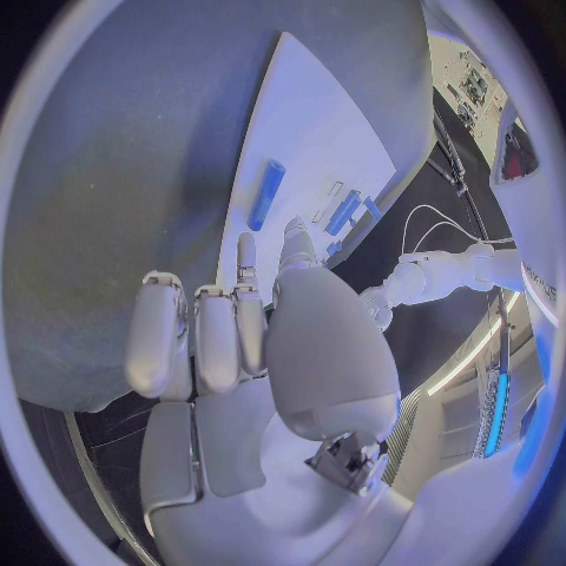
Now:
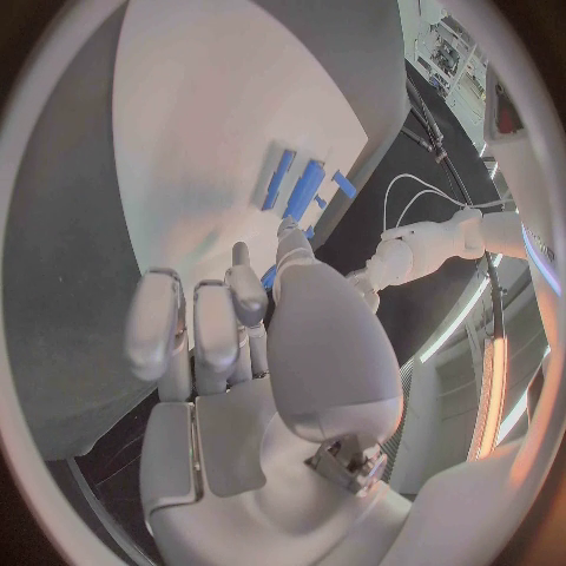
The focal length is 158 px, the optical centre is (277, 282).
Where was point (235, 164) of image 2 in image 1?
[303, 185]
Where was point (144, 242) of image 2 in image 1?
[233, 224]
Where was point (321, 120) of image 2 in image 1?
[361, 159]
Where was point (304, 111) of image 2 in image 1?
[351, 153]
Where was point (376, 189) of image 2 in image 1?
[399, 215]
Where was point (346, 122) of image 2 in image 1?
[378, 159]
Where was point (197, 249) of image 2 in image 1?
[262, 240]
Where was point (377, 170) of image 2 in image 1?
[402, 197]
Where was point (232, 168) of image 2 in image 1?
[301, 187]
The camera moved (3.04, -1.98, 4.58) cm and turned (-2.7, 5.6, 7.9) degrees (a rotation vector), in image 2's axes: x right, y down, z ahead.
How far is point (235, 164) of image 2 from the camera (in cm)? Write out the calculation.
Same point in image 1: (303, 185)
Lens distortion: too large to triangulate
Depth ≈ 9.9 cm
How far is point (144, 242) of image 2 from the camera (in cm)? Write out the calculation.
Same point in image 1: (233, 224)
Lens distortion: too large to triangulate
Depth ≈ 8.1 cm
